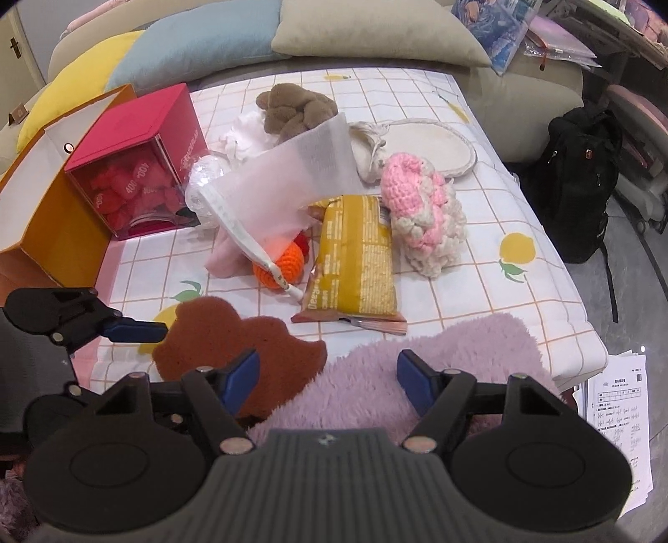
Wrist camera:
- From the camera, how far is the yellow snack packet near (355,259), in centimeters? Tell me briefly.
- About 22.9 centimetres from the camera.
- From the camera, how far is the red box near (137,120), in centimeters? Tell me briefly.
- About 22.8 centimetres from the camera.
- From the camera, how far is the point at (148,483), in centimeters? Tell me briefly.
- About 4.0 centimetres from the camera.
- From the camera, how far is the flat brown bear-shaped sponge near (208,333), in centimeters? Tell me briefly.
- About 20.3 centimetres from the camera.
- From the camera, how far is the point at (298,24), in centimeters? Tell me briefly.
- About 45.2 centimetres from the camera.
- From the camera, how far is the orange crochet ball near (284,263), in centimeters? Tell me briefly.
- About 23.7 centimetres from the camera.
